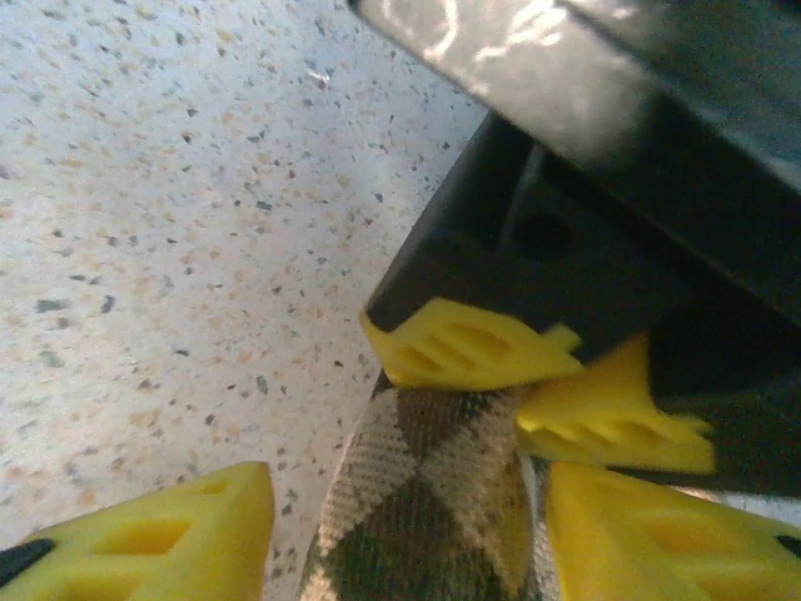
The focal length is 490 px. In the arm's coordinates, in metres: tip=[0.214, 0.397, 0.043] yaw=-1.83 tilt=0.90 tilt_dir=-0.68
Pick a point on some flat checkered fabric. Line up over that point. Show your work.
Flat checkered fabric: at (432, 502)
Where the gripper would land: (409, 487)
Gap right in the image ≈ 0.001 m
Gap up in the image ≈ -0.003 m
Image right, in the arm's axes = (cos(yaw), sin(yaw)) = (cos(-1.83), sin(-1.83)) = (-0.256, -0.967)
Image up, in the arm's axes = (-sin(yaw), cos(yaw)) = (0.967, -0.256)
Move = gap right * image right + gap up * image up = 0.001 * (-0.256, -0.967) + (-0.003) * (0.967, -0.256) = (-0.003, 0.000) m
New position = tip + move = (0.214, 0.397) + (-0.003, 0.000) = (0.211, 0.397) m
Length of the move = sqrt((-0.003)^2 + 0.000^2) = 0.003 m
Lined up before the move (within 0.02 m)? 0.003 < 0.02, so yes
